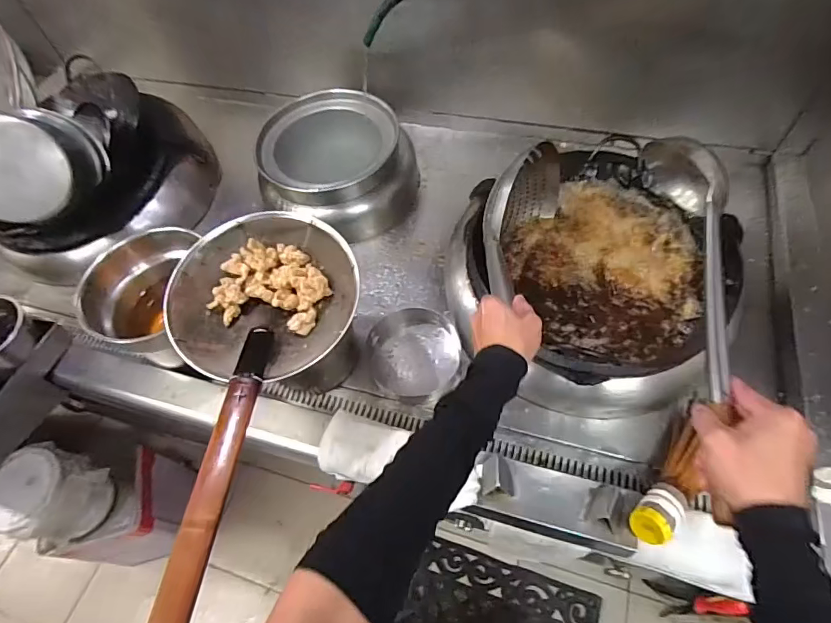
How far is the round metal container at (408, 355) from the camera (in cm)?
92.4
